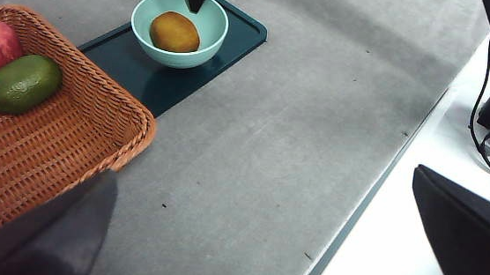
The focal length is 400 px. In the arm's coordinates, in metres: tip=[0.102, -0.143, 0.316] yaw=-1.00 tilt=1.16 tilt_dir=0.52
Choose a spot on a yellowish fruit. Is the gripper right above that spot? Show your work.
Yellowish fruit: pixel (174, 31)
Going straight down, the gripper lands: below the picture
Error right in the picture ≈ -0.100 m
Error up in the picture ≈ 0.367 m
Picture right, in the arm's axes = (cos(yaw), sin(yaw)) = (cos(-1.00), sin(-1.00)) = (0.540, -0.841)
Picture up, in the arm's axes = (-sin(yaw), cos(yaw)) = (0.841, 0.540)
Move = error right * picture right + error up * picture up = -0.100 * (0.540, -0.841) + 0.367 * (0.841, 0.540) = (0.255, 0.282) m
Goal = tip + move = (0.102, -0.143) + (0.255, 0.282) = (0.357, 0.139) m
Distance to move = sqrt(0.255^2 + 0.282^2) = 0.380 m
Lined up (within 0.02 m)? 0.380 >= 0.02, so no
